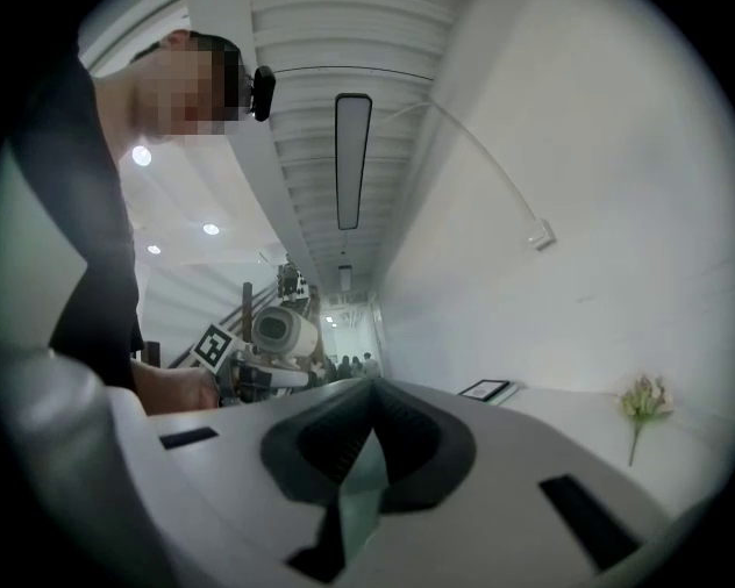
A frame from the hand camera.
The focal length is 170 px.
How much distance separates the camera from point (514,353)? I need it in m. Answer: 0.647 meters
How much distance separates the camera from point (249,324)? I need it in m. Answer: 3.076 meters
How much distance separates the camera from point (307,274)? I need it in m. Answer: 2.977 meters
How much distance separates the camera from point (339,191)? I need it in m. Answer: 1.246 meters
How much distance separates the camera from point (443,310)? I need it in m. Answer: 1.262 meters
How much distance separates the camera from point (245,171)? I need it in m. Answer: 0.990 meters
